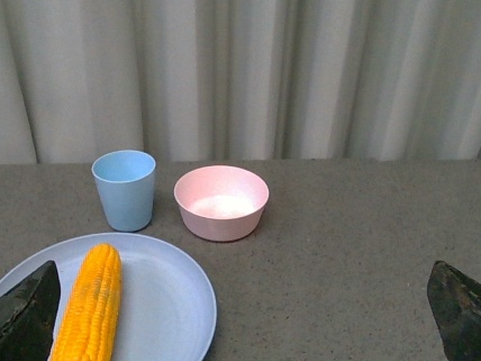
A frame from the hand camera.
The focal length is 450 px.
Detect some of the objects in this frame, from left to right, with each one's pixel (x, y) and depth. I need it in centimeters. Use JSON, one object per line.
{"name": "blue cup", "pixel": [125, 180], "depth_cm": 58.6}
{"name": "pink bowl", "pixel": [216, 202], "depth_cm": 61.2}

